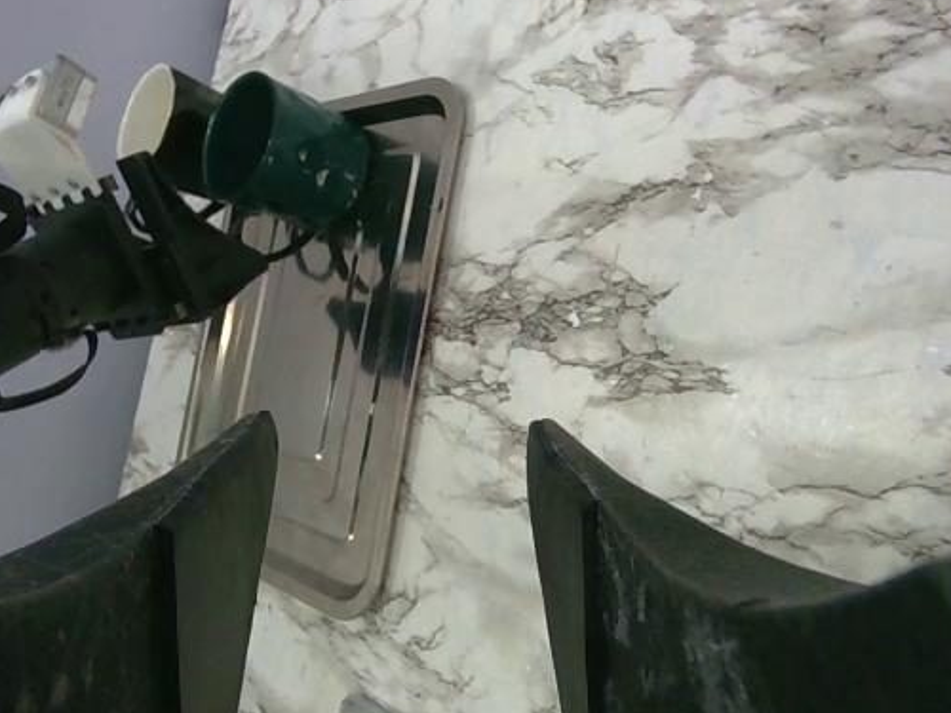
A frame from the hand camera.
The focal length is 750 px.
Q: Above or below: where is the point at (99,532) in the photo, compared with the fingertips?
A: Below
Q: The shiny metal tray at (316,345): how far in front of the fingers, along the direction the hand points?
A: 0.263 metres
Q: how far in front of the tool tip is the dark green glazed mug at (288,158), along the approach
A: 0.318 metres
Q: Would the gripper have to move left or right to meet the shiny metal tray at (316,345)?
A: Left
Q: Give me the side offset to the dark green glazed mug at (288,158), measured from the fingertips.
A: Left: 0.081 metres
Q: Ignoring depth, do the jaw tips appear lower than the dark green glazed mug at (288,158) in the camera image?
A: Yes
